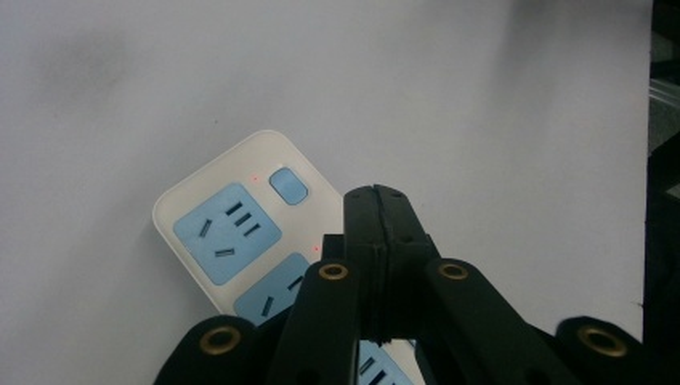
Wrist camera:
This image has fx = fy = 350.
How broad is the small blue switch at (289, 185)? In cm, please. About 1.2 centimetres across.
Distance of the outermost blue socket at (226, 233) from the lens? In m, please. Maybe 0.148 metres.
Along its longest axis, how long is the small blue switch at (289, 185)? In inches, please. Approximately 0.7 inches.
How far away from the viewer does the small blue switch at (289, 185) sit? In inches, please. Close to 6.3 inches.
